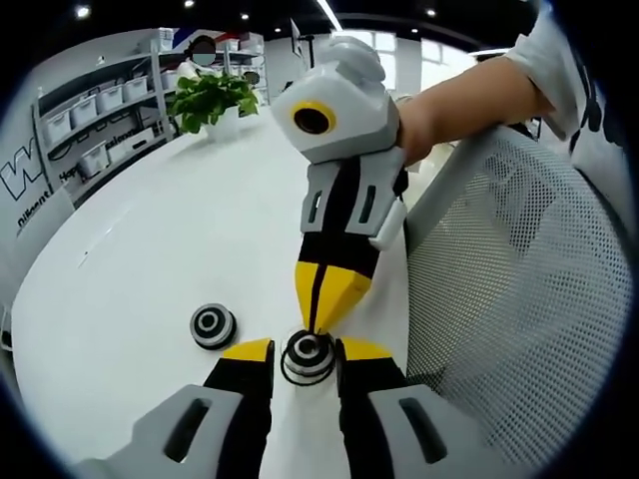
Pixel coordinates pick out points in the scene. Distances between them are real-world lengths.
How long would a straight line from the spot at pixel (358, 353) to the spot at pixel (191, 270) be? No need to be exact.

About 0.22 metres apart.

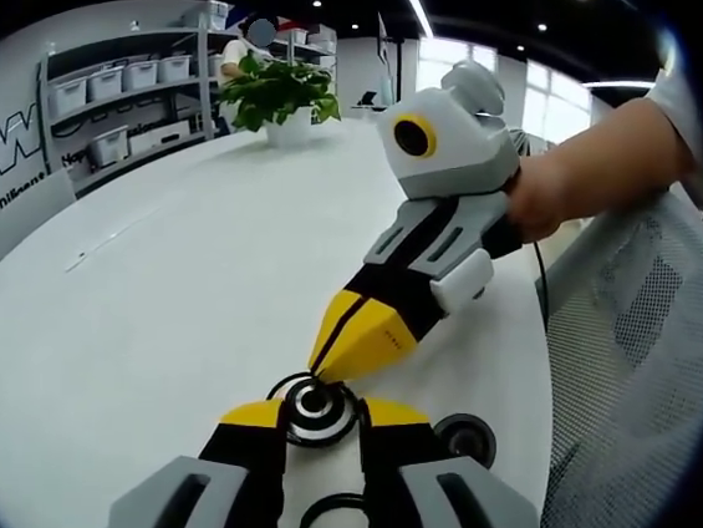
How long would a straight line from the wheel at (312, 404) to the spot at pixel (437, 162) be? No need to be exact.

About 0.14 metres apart.

